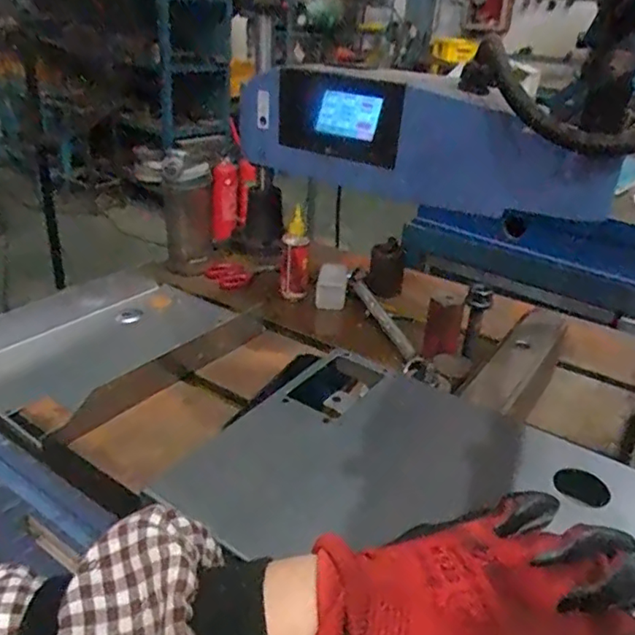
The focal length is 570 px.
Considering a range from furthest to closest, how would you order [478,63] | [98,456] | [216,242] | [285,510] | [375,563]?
1. [216,242]
2. [478,63]
3. [98,456]
4. [285,510]
5. [375,563]

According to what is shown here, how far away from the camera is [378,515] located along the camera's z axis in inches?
12.92

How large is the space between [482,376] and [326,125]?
451 millimetres

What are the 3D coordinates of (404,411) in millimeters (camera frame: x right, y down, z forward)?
(61, 66, 401)

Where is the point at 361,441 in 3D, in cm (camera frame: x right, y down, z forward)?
(2.9, 8.2, 37.6)

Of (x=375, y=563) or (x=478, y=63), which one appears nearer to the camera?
(x=375, y=563)

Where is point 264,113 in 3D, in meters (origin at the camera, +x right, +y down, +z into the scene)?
(-0.080, -0.308, 0.860)

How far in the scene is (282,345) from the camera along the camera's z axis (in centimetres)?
76.2

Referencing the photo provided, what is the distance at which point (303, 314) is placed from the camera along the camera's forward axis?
854mm

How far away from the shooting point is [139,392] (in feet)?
1.928

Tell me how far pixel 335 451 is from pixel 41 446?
31.4cm

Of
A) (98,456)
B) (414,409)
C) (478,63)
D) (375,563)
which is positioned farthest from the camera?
(478,63)

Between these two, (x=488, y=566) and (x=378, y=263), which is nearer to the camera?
(x=488, y=566)

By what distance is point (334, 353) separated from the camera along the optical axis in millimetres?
467

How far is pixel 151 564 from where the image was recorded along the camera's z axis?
230mm

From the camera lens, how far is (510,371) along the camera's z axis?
1.800ft

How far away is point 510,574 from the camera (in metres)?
0.252

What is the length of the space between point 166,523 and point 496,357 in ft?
1.327

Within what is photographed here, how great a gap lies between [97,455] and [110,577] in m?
0.359

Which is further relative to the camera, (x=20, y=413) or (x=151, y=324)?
(x=151, y=324)

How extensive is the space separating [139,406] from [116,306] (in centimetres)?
23.0

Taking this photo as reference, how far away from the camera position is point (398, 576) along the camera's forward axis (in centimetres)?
23.8

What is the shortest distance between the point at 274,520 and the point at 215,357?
1.253 ft
